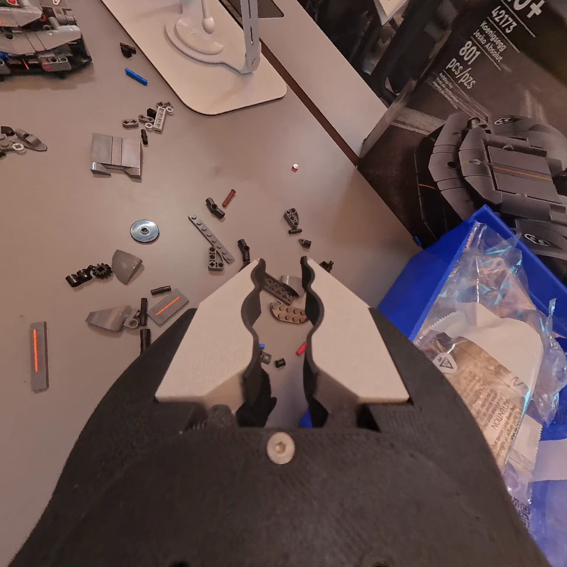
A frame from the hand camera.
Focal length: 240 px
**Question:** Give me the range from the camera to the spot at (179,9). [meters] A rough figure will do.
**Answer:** 0.33 m.

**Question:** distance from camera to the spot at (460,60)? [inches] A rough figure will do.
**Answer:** 9 in.

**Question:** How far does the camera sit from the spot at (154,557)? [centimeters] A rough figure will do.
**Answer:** 4 cm.

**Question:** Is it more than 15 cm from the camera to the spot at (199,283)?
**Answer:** Yes.

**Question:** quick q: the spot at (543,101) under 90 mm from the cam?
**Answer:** No.

